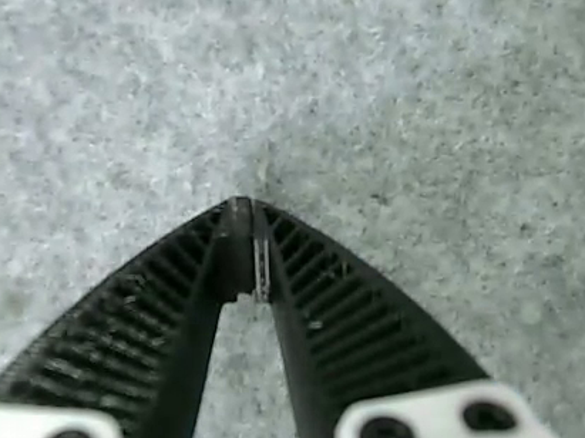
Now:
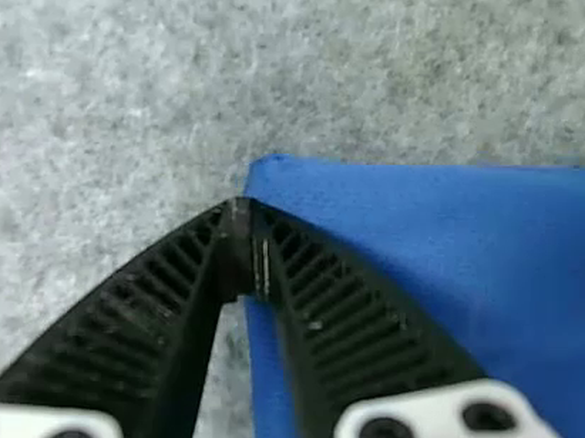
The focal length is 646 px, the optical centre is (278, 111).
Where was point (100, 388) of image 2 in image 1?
on the gripper
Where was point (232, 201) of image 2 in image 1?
moved
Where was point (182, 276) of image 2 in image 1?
on the gripper
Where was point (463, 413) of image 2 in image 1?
on the gripper
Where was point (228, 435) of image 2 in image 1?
out of view
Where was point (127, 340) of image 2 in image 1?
on the gripper
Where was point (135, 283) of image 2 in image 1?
on the gripper
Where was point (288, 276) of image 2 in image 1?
on the gripper
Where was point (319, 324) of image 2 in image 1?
on the gripper
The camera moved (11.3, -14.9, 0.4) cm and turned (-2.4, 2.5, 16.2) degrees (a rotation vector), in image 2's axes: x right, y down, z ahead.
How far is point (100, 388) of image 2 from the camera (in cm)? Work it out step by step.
In image 1: it moves with the camera, so can't triangulate
Depth by eye ≈ 8.1 cm
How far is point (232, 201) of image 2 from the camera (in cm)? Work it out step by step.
In image 1: it moved, so can't triangulate
Depth by eye ≈ 11.7 cm
